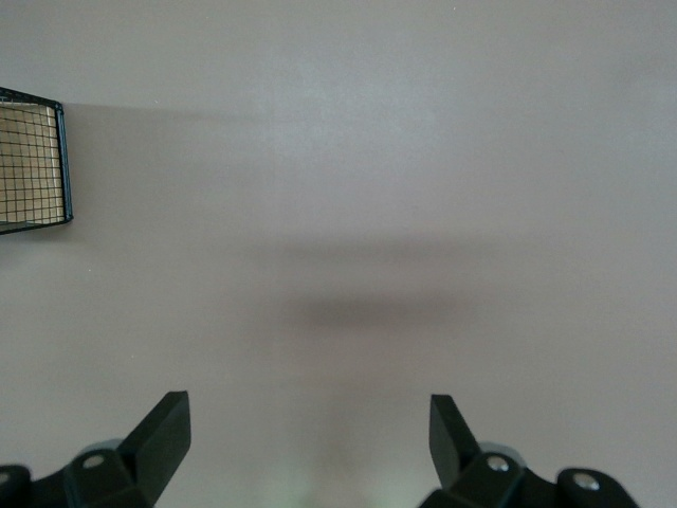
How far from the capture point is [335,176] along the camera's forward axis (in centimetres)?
53.6

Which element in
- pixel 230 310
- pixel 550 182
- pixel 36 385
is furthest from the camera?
pixel 36 385

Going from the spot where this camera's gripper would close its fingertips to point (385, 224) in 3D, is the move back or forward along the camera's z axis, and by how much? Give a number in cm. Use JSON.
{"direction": "forward", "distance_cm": 38.2}

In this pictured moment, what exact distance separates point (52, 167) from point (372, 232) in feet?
1.400

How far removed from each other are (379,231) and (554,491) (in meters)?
0.458

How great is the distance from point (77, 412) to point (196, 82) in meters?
0.523

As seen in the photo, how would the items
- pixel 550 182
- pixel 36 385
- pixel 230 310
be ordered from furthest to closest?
pixel 36 385, pixel 230 310, pixel 550 182

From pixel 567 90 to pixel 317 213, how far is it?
0.348m

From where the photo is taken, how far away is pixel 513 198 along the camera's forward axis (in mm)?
533

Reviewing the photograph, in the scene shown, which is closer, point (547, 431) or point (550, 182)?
point (550, 182)

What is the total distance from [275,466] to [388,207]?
43.1 centimetres

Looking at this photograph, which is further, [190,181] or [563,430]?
[563,430]

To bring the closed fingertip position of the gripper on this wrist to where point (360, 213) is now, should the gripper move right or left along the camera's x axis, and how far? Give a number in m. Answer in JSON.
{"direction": "right", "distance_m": 0.036}

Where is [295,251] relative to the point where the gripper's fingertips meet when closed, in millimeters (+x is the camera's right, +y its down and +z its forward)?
(-51, -66, 394)

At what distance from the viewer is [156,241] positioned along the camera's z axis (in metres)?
0.564

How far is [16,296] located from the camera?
58.8 centimetres

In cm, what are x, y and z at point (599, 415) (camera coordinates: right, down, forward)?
(37.6, 23.3, 59.1)

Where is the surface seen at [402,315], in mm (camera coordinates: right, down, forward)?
(85, 84, 571)

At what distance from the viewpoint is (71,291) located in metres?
0.584

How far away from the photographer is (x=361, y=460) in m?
0.621

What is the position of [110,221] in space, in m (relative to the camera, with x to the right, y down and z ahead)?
(-0.318, -0.047, 0.561)

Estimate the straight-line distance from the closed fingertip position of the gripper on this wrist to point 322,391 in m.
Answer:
0.458

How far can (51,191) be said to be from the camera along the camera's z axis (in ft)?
1.733

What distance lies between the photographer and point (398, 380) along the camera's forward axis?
591 millimetres

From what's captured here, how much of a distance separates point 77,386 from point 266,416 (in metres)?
0.290

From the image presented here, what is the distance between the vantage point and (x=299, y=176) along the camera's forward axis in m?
0.537

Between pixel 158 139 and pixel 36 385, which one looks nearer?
pixel 158 139
